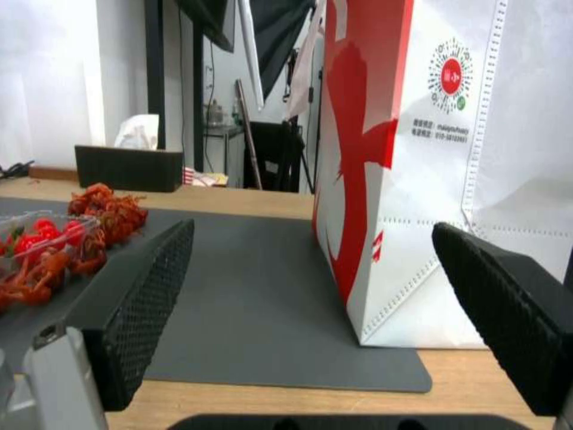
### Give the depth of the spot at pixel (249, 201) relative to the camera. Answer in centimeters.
72.9 centimeters, roughly.

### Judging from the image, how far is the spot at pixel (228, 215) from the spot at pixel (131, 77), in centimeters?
Roughly 56.6 centimeters in a straight line.

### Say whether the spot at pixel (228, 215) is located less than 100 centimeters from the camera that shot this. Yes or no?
yes

